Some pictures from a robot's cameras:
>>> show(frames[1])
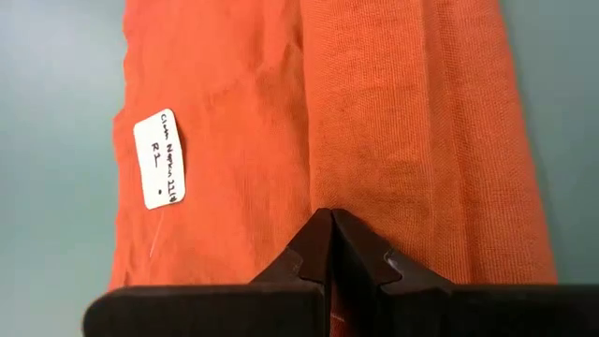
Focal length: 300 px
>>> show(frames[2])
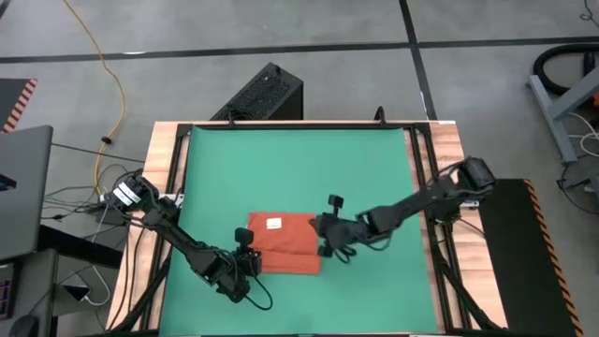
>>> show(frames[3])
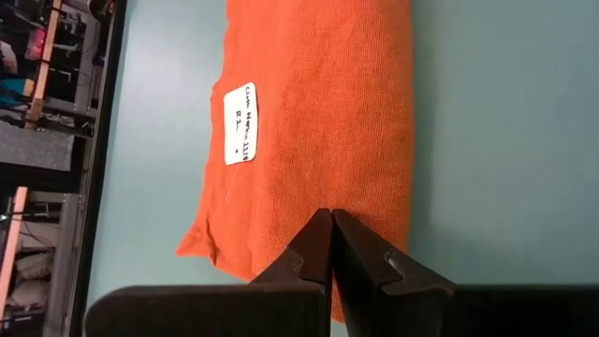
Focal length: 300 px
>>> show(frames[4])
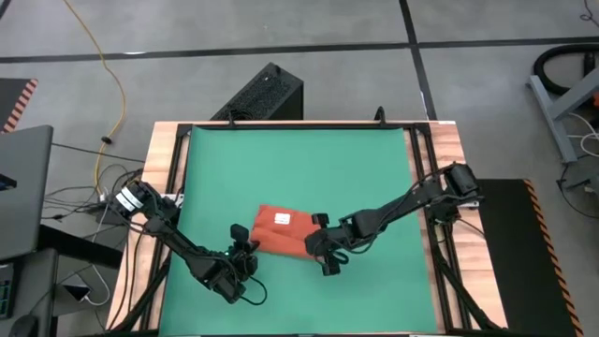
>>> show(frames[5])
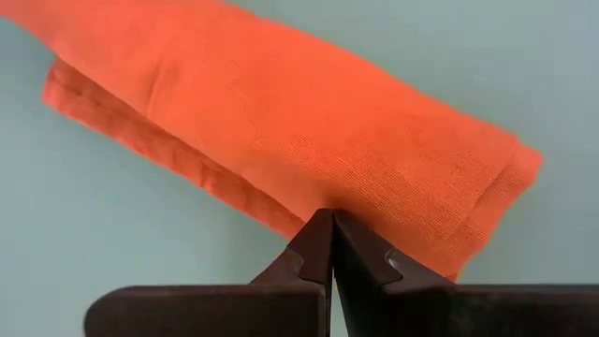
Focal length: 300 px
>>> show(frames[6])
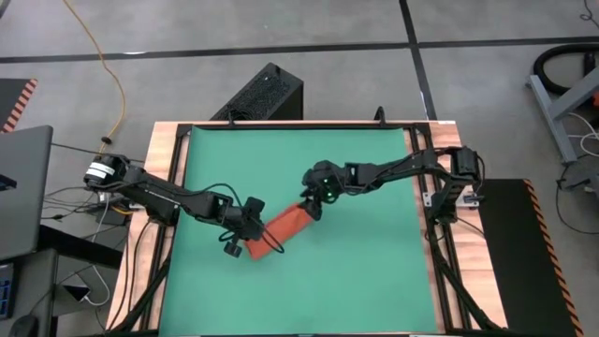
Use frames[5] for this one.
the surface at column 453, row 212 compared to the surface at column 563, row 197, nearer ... surface at column 453, row 212
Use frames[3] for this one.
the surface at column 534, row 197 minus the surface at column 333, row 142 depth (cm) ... -4
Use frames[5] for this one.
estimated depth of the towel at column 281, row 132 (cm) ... 12
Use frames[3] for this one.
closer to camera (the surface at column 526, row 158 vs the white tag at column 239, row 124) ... surface at column 526, row 158
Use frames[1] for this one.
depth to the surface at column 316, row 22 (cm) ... 14
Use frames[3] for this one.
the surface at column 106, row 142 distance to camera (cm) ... 47
